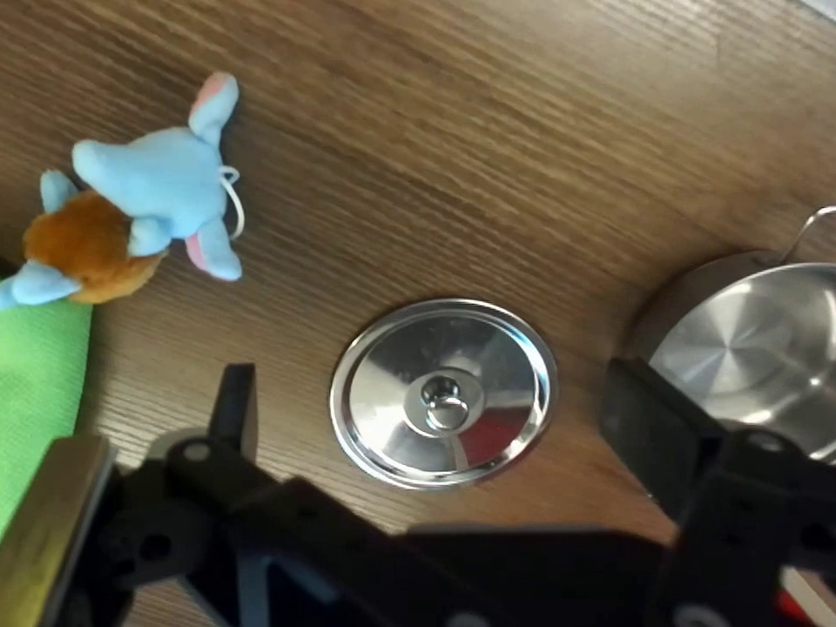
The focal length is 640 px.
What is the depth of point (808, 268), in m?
0.243
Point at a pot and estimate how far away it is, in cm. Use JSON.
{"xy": [756, 332], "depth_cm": 26.7}
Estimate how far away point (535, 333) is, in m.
0.271
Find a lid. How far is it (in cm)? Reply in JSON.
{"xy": [442, 393], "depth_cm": 28.3}
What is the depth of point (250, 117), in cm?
23.9
